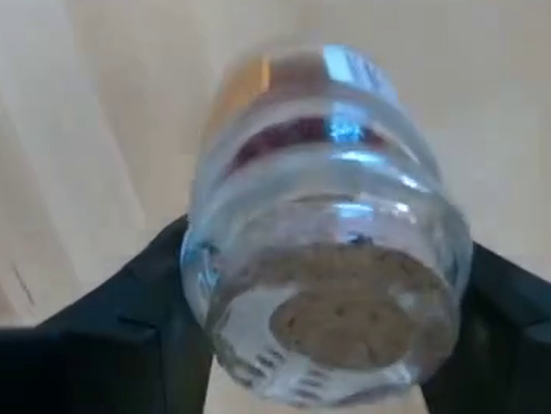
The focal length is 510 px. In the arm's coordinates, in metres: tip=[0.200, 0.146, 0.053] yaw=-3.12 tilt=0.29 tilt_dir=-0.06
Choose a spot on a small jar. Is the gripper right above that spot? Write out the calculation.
Small jar: pixel (330, 244)
Spot straight below the gripper: (306, 223)
Gap right in the picture ~ 0.010 m
Gap up in the picture ~ 0.022 m, after correcting for the viewing angle (in raw pixels, the point is below the landing spot)
Picture right, in the arm's axes = (cos(yaw), sin(yaw)) = (cos(-3.12), sin(-3.12)) = (-1.000, -0.022)
Picture up, in the arm's axes = (-sin(yaw), cos(yaw)) = (0.022, -1.000)
Move = gap right * picture right + gap up * picture up = 0.010 * (-1.000, -0.022) + 0.022 * (0.022, -1.000) = (-0.010, -0.022) m
Goal = tip + move = (0.200, 0.146) + (-0.010, -0.022) = (0.190, 0.124) m
Distance to move = sqrt((-0.010)**2 + (-0.022)**2) = 0.024 m
Lined up (within 0.02 m)? 0.024 >= 0.02, so no
